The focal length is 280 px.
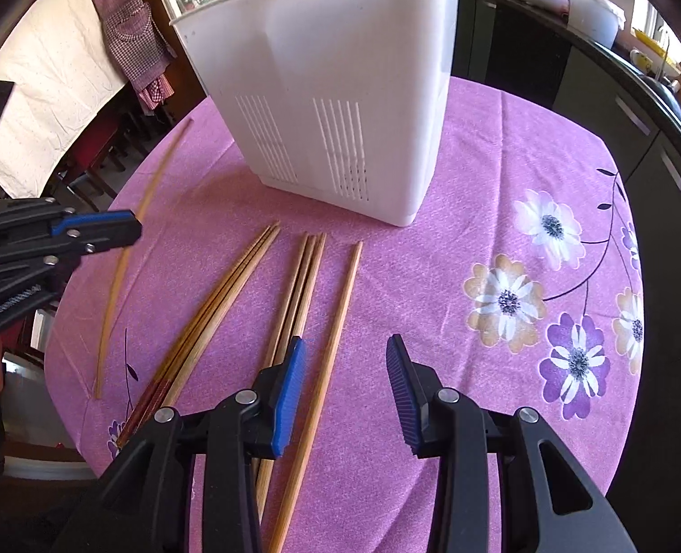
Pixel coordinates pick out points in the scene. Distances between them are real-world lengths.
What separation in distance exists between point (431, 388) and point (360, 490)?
0.09 meters

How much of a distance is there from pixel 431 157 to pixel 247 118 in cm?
11.2

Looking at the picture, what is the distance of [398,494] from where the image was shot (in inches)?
4.63

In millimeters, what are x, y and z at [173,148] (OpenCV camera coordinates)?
(-215, -165, 280)

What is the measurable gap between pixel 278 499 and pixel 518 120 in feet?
1.32

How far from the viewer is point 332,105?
0.360 feet

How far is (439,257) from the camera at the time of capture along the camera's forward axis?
0.17 meters

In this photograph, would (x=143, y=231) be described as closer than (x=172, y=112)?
Yes

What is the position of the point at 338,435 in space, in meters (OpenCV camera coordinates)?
(-0.001, 0.090, 0.138)

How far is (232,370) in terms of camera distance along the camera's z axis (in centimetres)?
16.0

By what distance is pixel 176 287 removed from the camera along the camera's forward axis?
0.631ft

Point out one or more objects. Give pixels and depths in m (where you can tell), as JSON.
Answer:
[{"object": "basket", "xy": [345, 73], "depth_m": 0.090}, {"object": "checked apron", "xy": [134, 41]}, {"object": "floral tablecloth", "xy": [502, 171], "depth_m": 0.197}]

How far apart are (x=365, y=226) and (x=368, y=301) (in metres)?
0.06

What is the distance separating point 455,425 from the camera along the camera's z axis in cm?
6.4

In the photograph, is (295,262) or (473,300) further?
(295,262)

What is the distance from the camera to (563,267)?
0.16 metres

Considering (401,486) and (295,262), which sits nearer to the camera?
(401,486)

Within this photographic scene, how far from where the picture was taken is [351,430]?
13.8 cm
